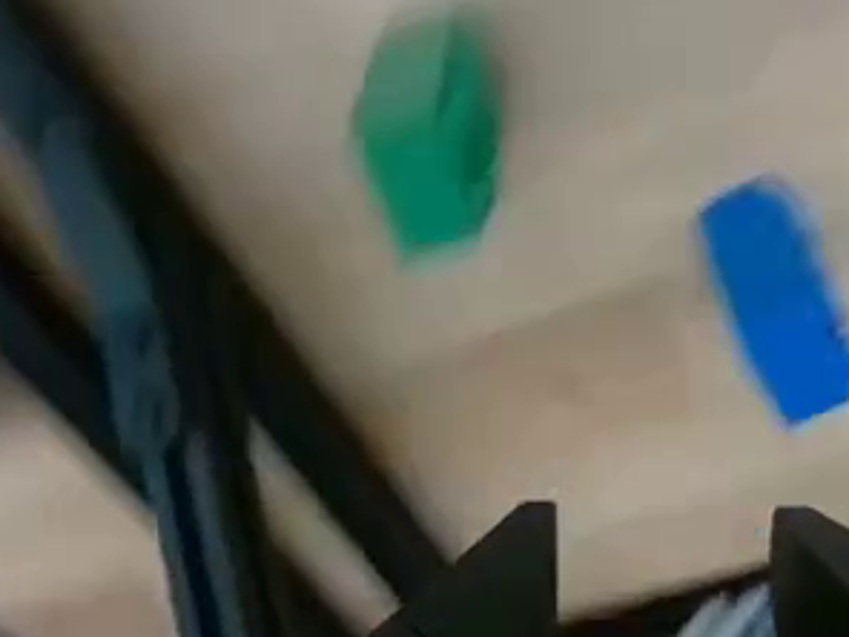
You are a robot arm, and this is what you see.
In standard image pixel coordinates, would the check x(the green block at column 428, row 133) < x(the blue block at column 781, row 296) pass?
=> yes
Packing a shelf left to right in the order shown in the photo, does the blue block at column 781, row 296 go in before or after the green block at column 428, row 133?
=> after
